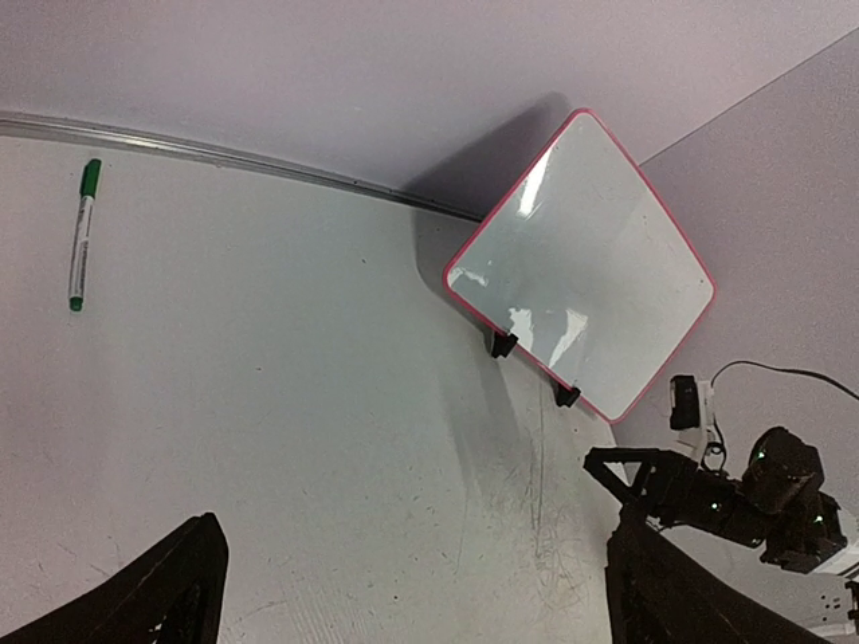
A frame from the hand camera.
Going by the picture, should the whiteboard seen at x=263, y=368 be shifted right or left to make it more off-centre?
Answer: left
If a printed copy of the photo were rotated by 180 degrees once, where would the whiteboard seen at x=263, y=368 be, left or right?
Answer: right
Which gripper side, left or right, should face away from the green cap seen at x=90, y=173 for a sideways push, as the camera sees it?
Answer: right
